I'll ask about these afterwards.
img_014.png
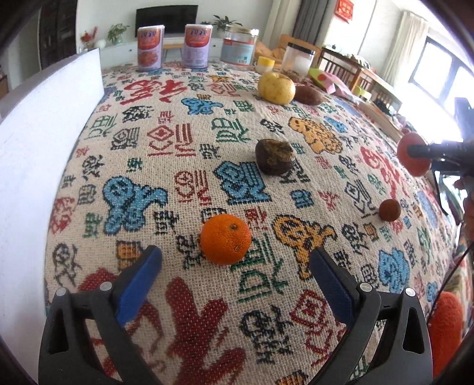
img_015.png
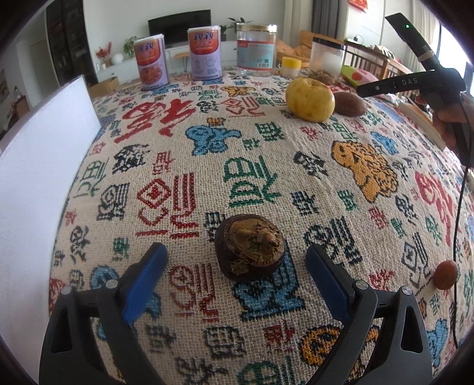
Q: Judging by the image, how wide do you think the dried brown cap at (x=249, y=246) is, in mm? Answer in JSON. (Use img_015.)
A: {"result_mm": 38}
